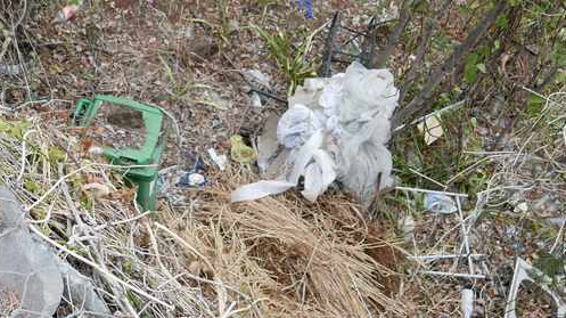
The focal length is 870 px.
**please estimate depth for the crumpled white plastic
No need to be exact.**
Approximately 2.7m.

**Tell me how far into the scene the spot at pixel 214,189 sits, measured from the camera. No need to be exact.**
Approximately 2.7m.

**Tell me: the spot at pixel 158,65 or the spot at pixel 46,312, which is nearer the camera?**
The spot at pixel 46,312.

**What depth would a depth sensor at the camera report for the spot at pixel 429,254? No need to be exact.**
Approximately 2.7m.

